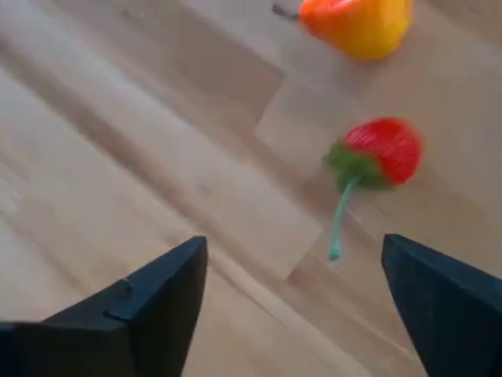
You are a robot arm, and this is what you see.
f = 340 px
What two moves in the plane at right angles to the fingers would put the TCP in line with the toy strawberry @ x=372, y=158 (mm)?

right: 25; up: 24

Question for the scene: gripper goes 43 millimetres ahead in its facing direction — is the toy strawberry @ x=372, y=158 still beyond it? Yes or no?

no

